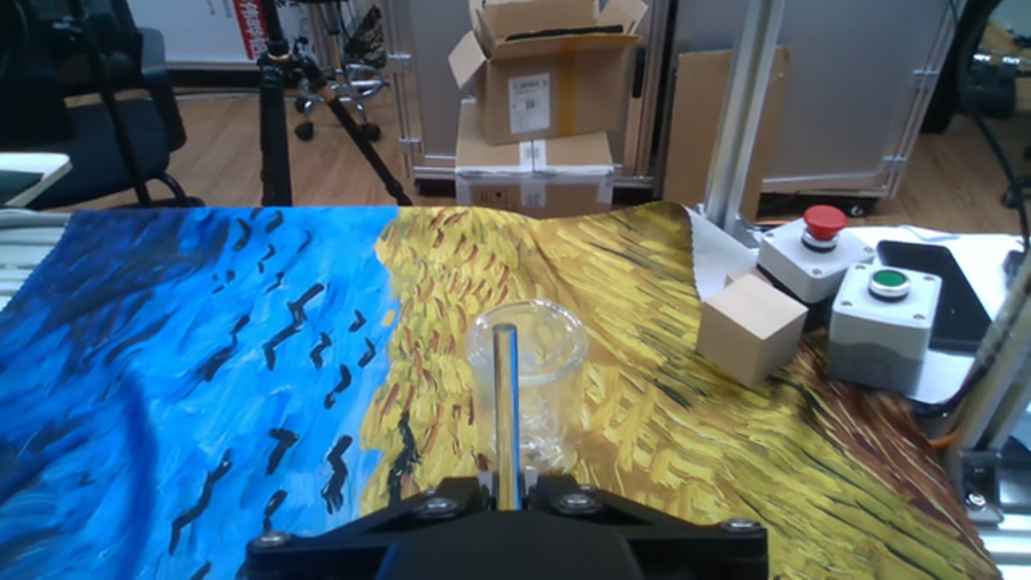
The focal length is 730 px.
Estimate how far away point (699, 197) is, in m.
2.014
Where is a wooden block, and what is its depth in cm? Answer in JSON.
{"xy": [749, 327], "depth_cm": 57.6}
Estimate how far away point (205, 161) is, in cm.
253.9
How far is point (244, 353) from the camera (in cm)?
63.9
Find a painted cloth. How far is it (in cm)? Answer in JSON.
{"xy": [242, 371], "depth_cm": 62.1}
